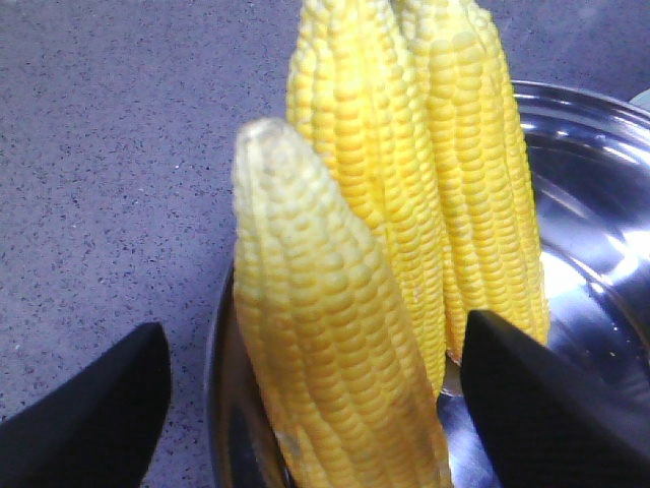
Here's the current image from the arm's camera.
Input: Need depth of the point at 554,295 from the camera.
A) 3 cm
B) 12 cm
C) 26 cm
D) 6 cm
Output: C) 26 cm
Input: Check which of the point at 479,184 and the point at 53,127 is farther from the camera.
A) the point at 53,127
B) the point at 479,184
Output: A) the point at 53,127
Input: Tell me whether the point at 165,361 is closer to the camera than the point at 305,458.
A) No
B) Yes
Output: B) Yes
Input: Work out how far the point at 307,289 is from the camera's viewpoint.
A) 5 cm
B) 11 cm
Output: B) 11 cm
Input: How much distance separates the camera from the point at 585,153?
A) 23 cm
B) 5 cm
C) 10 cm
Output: A) 23 cm
